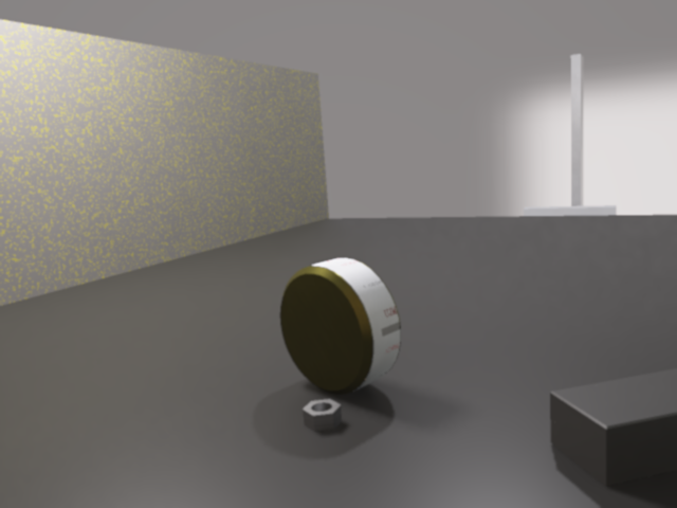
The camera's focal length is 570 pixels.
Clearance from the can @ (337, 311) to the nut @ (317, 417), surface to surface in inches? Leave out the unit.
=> 0.7
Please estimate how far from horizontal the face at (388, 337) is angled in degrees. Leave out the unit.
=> 88
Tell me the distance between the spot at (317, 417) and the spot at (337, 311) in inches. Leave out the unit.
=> 2.5
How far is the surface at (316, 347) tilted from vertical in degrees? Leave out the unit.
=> 0
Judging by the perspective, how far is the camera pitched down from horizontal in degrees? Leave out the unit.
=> 10
